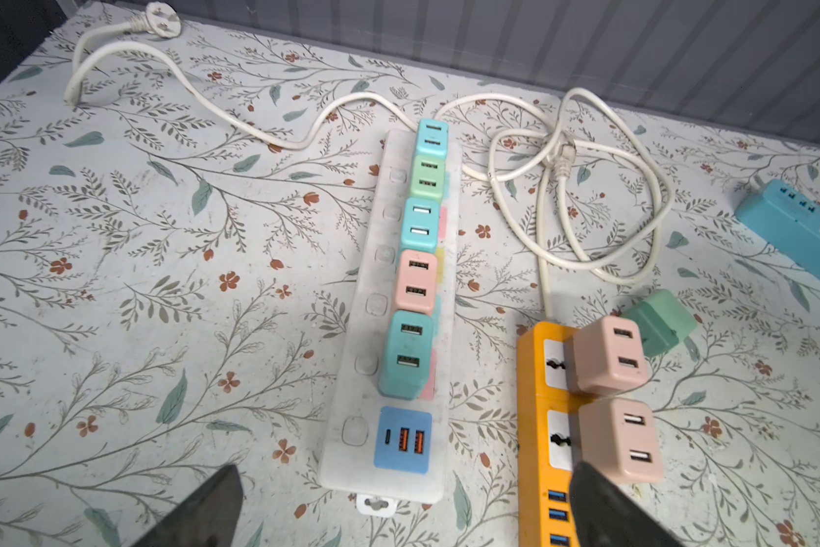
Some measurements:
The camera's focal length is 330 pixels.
A caption banner slides in from one edge of the photo. From which edge, top or bottom, must it come to cover the plugs before the orange power strip at pixel (533, 530)?
[A] bottom [B] top
B
In standard image pixel coordinates, would the check x(the orange power strip at pixel (533, 530)) > x(the white power strip at pixel (356, 397)) pass?
[A] no [B] yes
B
Treating the picture as a map oriented with north at the top, which is further south: the white power strip at pixel (356, 397) or the plugs?
[A] the plugs [B] the white power strip
B
